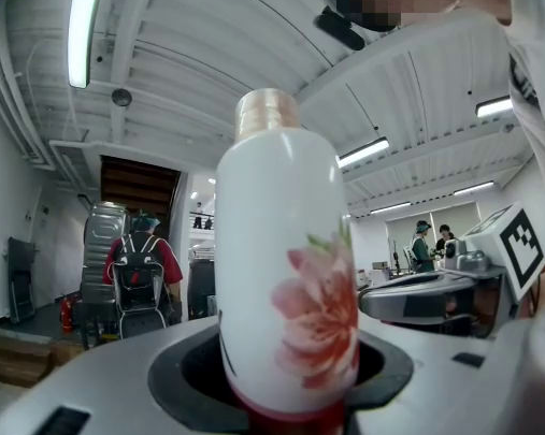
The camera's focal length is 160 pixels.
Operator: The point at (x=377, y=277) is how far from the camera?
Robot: approximately 135.1 in
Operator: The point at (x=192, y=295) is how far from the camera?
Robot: approximately 89.2 in
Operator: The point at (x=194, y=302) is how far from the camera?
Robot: approximately 87.5 in
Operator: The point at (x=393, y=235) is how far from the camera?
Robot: approximately 193.8 in
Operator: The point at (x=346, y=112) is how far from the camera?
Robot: approximately 70.6 in
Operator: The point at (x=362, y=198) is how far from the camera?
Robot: approximately 176.1 in
